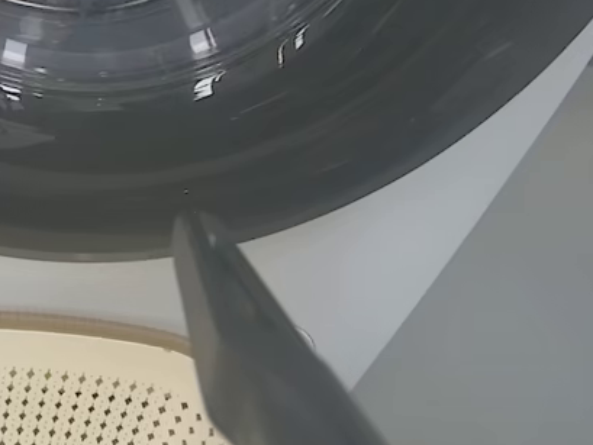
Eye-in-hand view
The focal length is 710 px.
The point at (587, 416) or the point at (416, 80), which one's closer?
That's the point at (416, 80).
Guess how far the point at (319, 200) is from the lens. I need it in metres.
That's 0.401 m.
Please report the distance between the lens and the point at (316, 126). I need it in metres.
Maybe 0.379 m.
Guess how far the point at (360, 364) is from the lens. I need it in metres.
The point at (360, 364) sits about 0.614 m away.
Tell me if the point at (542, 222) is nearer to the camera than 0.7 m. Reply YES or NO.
NO
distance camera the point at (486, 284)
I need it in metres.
It's about 0.862 m away.
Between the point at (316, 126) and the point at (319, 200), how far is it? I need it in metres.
Close to 0.043 m.
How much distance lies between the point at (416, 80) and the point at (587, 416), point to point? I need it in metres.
roughly 0.498 m
